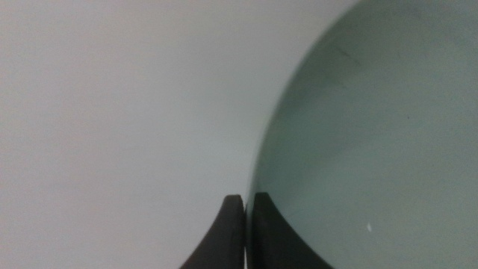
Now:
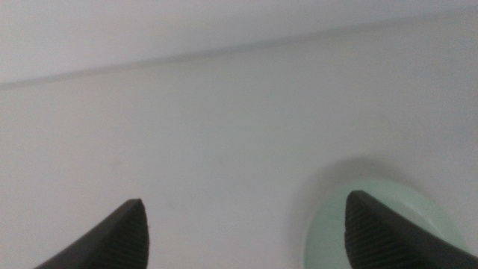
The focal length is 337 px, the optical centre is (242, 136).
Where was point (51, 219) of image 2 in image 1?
out of view
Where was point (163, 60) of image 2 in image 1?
out of view
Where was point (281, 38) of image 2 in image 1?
out of view
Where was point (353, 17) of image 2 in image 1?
out of view
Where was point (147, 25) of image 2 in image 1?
out of view
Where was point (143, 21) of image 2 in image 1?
out of view
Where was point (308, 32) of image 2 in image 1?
out of view
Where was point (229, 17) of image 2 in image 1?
out of view
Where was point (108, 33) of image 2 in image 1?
out of view
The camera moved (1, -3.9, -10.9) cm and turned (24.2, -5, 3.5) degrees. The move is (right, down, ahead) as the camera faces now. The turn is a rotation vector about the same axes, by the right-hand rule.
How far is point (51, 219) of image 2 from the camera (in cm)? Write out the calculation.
Match in image 1: out of view, so can't triangulate
Depth by eye ≈ 32.4 cm
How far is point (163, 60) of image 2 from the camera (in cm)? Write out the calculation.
Match in image 1: out of view, so can't triangulate
Depth by eye ≈ 42.6 cm
